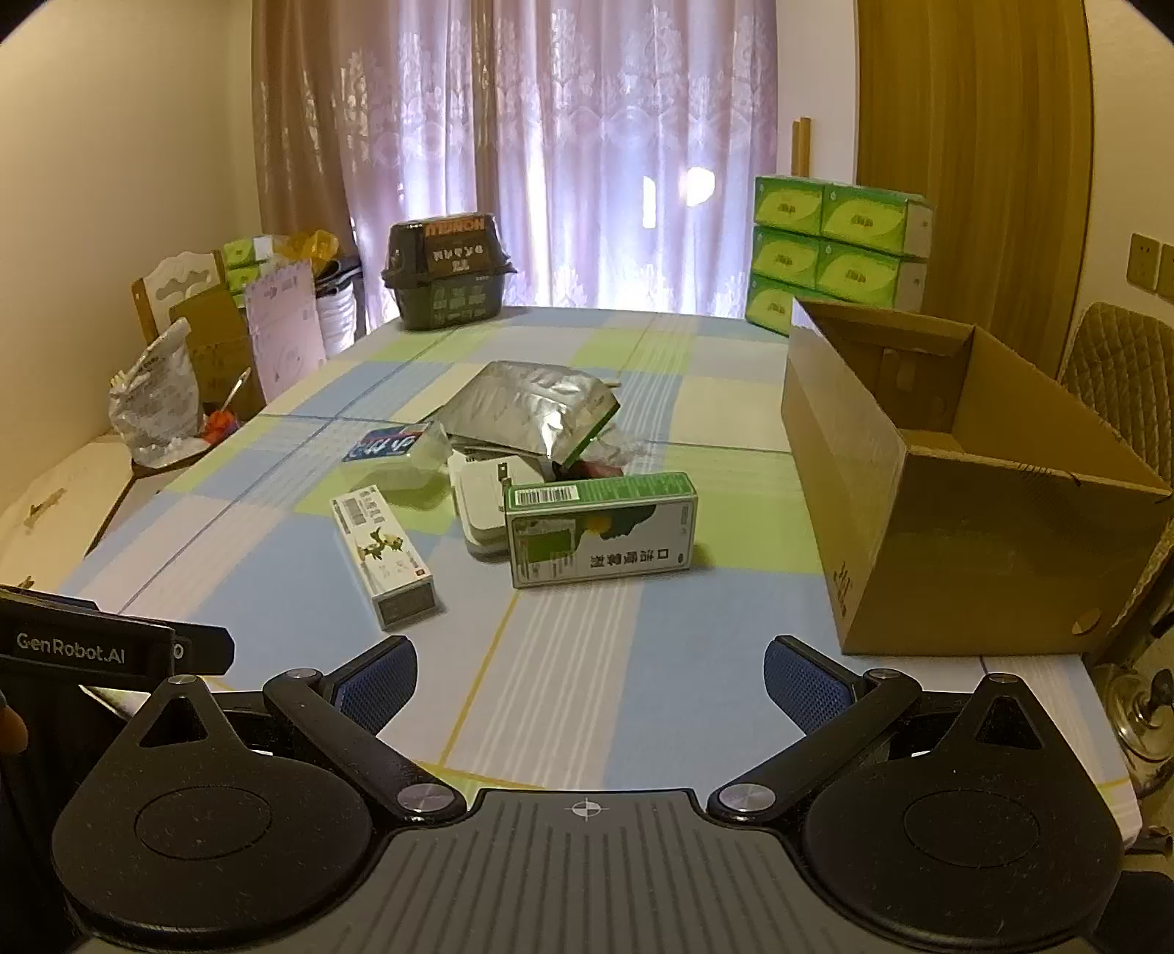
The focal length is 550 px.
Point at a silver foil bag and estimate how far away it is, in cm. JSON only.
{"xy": [540, 408], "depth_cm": 39.0}
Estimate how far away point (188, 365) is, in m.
1.05
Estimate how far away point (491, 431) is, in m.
0.41
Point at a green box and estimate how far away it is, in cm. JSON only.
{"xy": [602, 530], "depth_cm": 32.8}
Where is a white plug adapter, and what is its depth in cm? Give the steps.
Location: (481, 507)
Edges: (489, 555), (496, 458)
Size in the image = √((496 - 489)² + (555 - 458)²) = 97 px
Physical size ≈ 6.8 cm
Distance = focal length × physical size / size in the image = 550 × 6.8 / 97 = 38.6 cm
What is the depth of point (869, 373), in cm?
50.4
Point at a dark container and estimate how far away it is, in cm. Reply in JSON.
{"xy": [448, 272], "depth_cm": 76.5}
